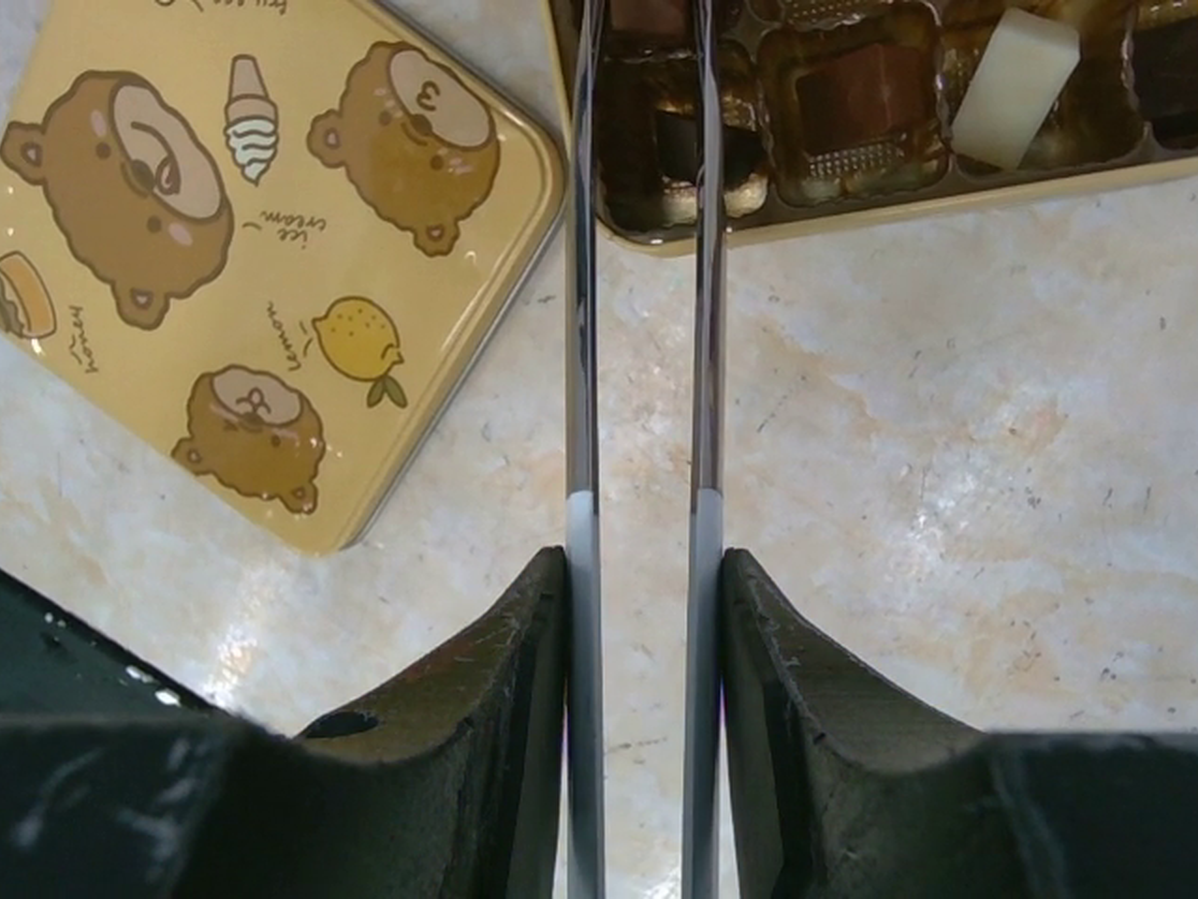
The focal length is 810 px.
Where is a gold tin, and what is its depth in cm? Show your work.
Location: (272, 197)
Edges: (26, 71), (470, 364)
Apparent span = sqrt((470 - 26)**2 + (364 - 71)**2) = 532 px
Real span ~ 18.4 cm
Distance from the camera = focal length * real span / apparent span = 810 * 18.4 / 532 = 28.0 cm
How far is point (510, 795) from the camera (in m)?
0.080
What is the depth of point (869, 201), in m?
0.195
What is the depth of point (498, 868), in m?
0.074
